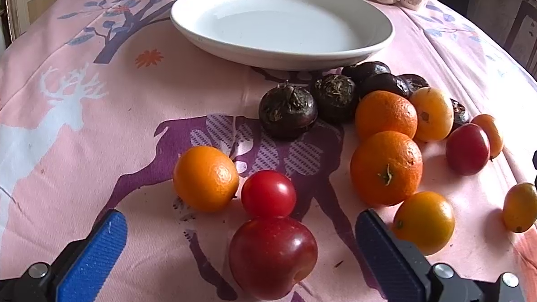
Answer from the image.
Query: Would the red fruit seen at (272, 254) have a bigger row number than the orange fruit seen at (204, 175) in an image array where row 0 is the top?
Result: yes
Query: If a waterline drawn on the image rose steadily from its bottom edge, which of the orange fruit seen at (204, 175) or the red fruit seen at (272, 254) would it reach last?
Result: the orange fruit
